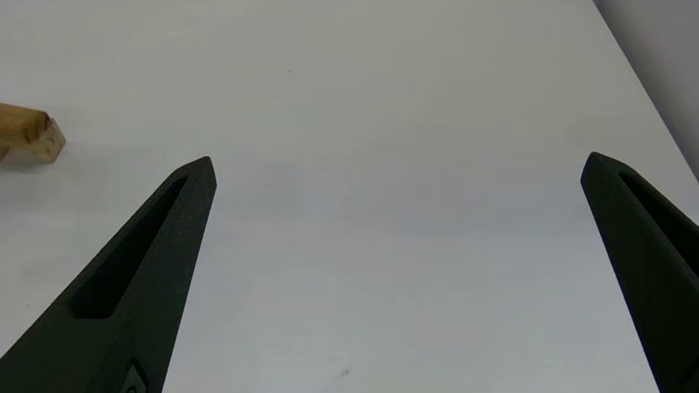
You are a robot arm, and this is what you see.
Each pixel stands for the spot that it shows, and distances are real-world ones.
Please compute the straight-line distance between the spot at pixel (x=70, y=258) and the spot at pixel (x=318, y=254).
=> Just about 18.4 cm.
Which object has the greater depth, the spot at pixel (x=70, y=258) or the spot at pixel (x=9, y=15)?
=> It would be the spot at pixel (x=9, y=15).
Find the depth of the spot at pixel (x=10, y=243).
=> Depth: 36.2 cm.
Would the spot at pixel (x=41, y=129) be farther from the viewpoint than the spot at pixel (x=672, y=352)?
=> yes
